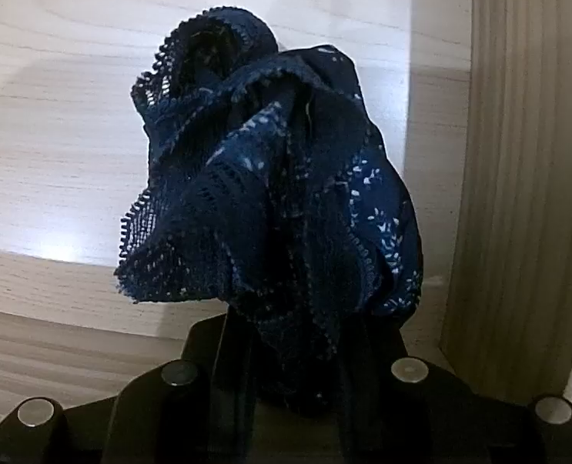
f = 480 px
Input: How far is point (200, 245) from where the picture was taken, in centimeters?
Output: 7.9 centimeters
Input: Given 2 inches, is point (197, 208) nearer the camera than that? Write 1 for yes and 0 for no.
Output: 0
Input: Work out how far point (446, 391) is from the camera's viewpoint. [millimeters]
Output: 75 millimeters
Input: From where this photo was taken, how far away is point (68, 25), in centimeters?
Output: 13.8 centimeters
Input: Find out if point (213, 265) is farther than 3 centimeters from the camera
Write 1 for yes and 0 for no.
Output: 1
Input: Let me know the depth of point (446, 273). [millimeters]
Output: 164 millimeters
